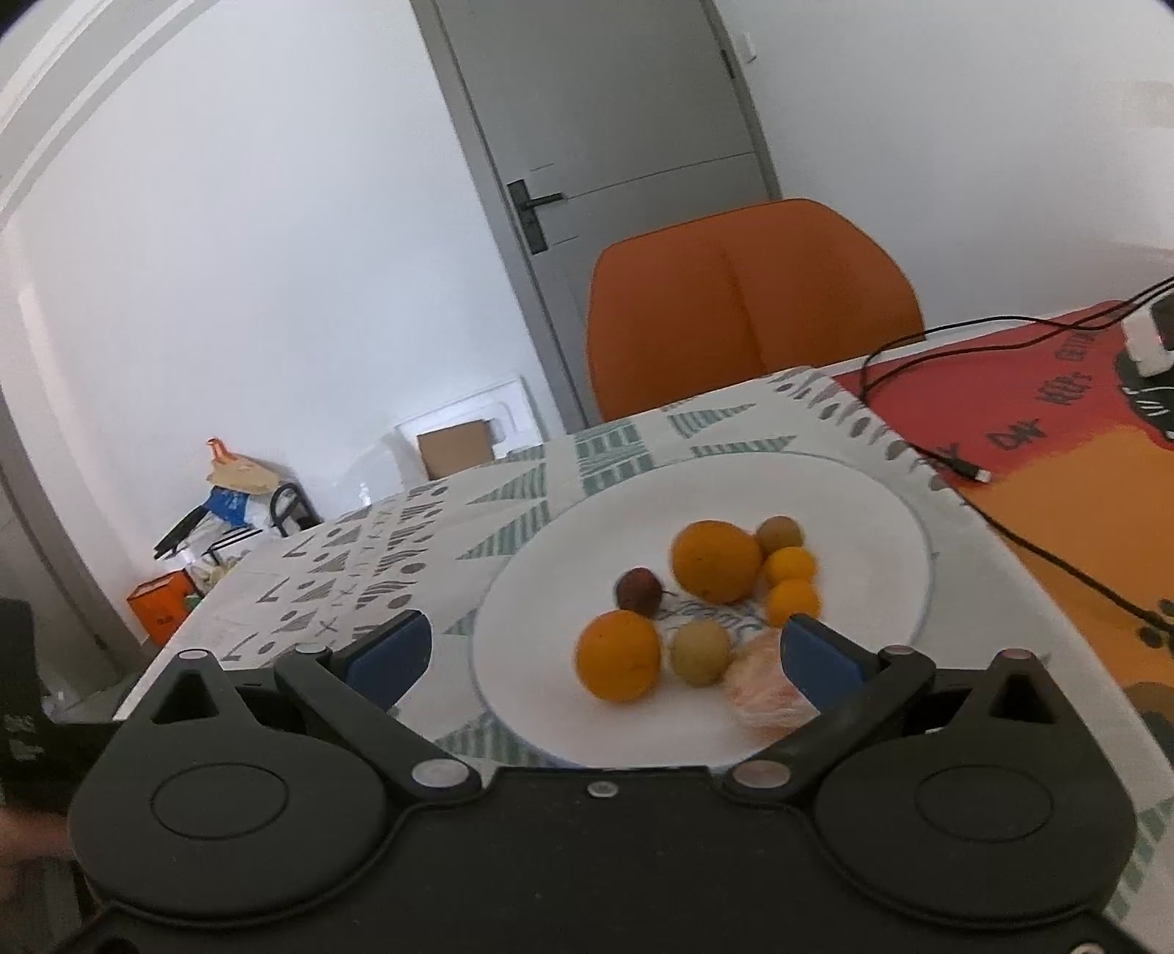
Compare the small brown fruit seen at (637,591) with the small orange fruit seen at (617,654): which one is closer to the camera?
The small orange fruit

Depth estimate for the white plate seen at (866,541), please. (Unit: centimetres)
22.9 cm

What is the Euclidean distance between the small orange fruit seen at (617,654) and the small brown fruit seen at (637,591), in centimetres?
4.9 cm

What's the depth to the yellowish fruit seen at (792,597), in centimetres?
21.6 cm

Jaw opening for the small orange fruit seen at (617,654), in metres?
0.035 m

